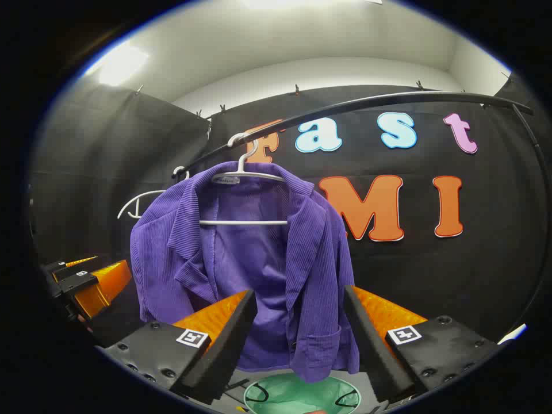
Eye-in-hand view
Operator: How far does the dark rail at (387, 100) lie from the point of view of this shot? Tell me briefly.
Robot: Looks like 17.4 cm.
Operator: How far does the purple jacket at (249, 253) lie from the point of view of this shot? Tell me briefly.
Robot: Looks like 35.9 cm.
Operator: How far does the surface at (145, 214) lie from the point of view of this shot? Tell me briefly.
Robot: Looks like 28.0 cm.
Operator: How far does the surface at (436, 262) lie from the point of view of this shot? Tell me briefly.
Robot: Looks like 56.4 cm.
